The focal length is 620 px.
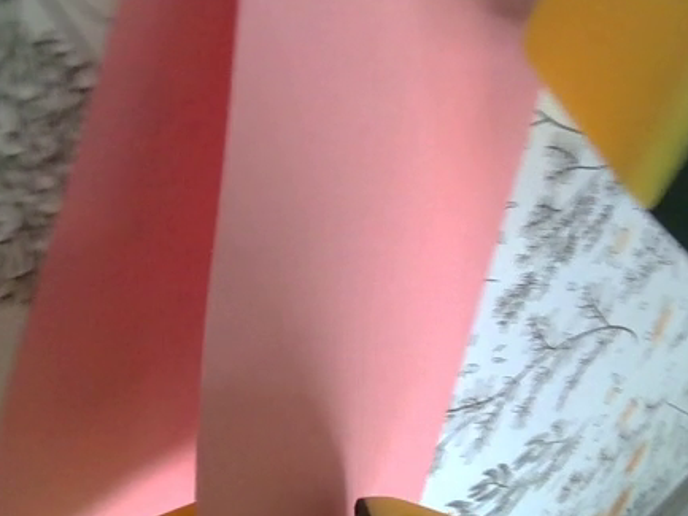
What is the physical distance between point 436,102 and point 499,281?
0.065 meters

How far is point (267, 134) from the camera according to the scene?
0.292 feet

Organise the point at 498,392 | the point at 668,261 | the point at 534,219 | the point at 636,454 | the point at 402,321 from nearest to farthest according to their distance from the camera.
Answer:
1. the point at 402,321
2. the point at 534,219
3. the point at 498,392
4. the point at 668,261
5. the point at 636,454

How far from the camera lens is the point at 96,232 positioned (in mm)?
78

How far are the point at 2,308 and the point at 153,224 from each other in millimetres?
22

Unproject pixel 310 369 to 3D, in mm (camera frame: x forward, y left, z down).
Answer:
(100, 6, 18)

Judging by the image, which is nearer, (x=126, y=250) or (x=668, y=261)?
(x=126, y=250)

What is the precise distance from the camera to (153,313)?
0.088m

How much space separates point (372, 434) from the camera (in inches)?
4.79

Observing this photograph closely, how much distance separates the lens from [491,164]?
0.135 m

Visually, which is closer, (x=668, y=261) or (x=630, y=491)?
(x=668, y=261)

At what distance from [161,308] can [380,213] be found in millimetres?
41

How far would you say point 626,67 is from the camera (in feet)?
0.299

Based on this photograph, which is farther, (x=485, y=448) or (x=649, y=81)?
(x=485, y=448)

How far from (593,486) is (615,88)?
0.870ft

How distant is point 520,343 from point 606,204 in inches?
1.93

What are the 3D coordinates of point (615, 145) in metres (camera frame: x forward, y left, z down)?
(0.091, -0.038, -0.016)

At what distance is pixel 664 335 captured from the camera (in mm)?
293

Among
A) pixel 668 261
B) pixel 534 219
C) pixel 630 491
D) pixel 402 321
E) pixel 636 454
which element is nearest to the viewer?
pixel 402 321

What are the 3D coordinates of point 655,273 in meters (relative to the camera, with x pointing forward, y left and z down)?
(0.250, -0.120, 0.007)

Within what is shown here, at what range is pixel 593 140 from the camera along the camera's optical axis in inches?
3.74

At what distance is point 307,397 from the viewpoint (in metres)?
0.100

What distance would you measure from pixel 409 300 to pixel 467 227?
0.023 meters
